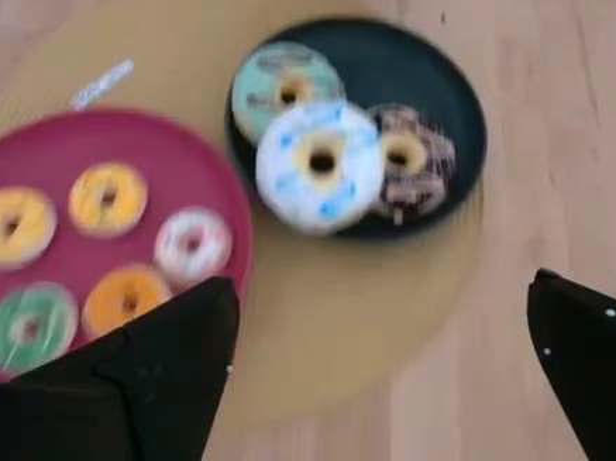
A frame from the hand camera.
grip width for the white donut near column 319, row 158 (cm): 8.3
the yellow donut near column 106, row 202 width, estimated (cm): 5.1
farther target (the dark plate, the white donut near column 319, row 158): dark plate
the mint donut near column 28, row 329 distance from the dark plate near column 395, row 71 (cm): 32.4
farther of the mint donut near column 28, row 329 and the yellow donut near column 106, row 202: yellow donut
